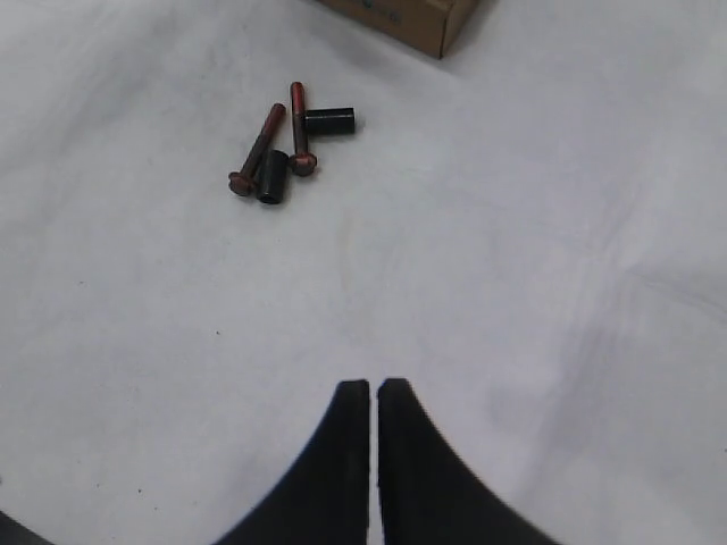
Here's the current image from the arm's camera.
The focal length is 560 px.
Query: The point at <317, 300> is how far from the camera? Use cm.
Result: 35.6 cm
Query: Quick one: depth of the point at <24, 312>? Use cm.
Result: 35.6 cm
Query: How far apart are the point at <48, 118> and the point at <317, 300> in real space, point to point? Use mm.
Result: 232 mm
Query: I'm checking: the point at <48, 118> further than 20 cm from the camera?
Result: Yes
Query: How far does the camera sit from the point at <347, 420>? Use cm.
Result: 9.5 cm
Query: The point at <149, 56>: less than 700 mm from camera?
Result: Yes
